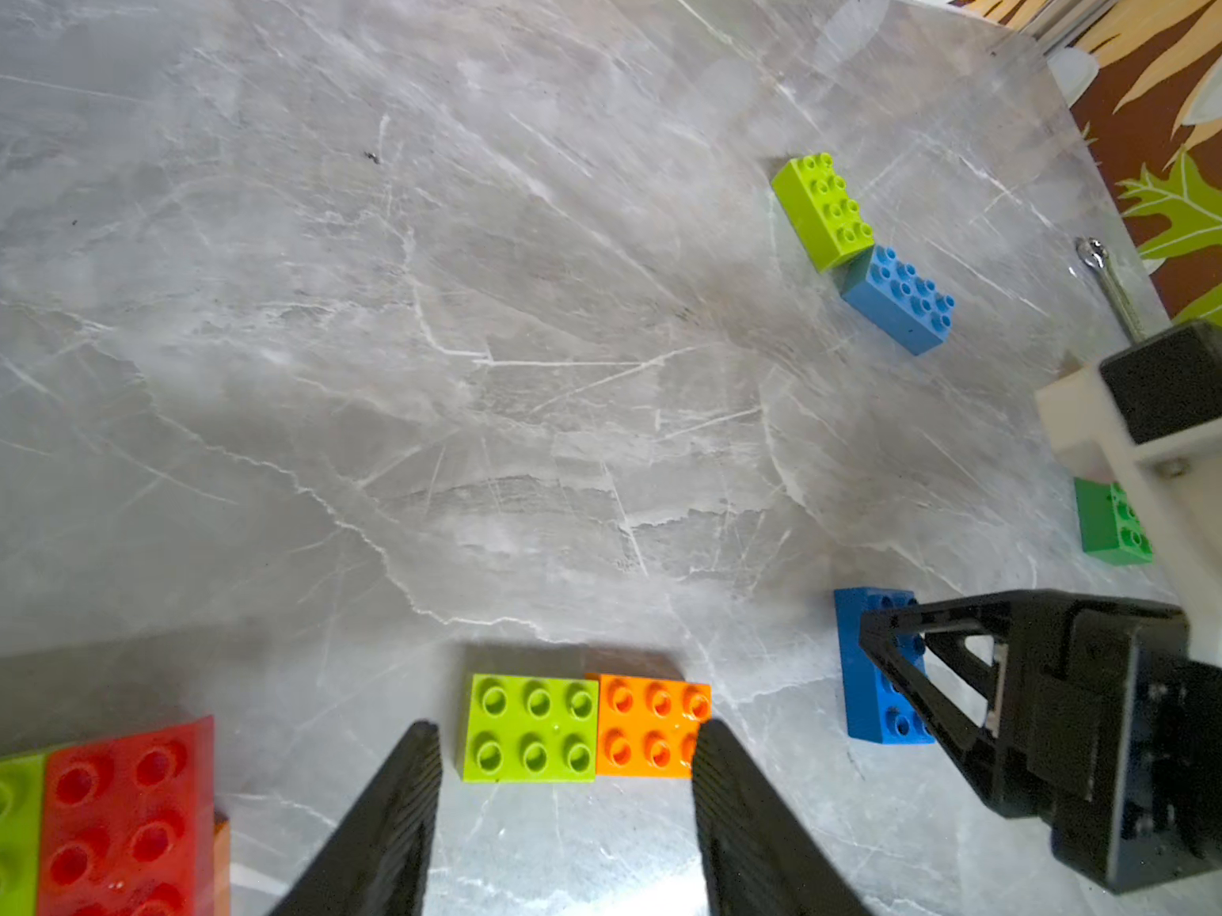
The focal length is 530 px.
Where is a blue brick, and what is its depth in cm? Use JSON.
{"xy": [899, 301], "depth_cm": 31.8}
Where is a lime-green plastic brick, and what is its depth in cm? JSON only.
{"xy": [530, 739], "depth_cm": 18.7}
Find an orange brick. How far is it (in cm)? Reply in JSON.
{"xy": [651, 720], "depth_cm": 20.2}
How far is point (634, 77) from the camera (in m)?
0.325
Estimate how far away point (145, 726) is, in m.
0.169
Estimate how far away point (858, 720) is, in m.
0.247
